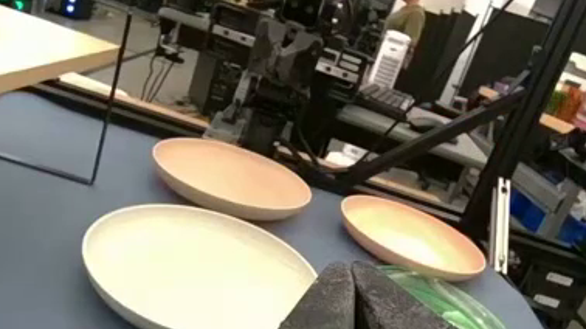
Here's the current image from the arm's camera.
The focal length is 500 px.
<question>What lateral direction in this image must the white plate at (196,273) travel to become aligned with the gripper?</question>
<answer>right</answer>
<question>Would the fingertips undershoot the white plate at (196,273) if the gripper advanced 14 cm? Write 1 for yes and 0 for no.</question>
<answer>1</answer>
